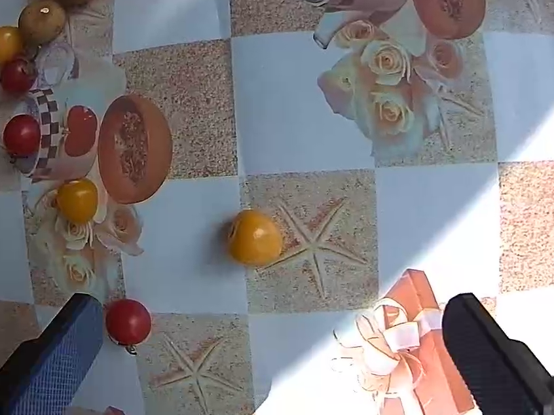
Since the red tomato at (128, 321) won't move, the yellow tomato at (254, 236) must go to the left in the image to meet it.
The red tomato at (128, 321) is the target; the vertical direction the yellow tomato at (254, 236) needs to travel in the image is down.
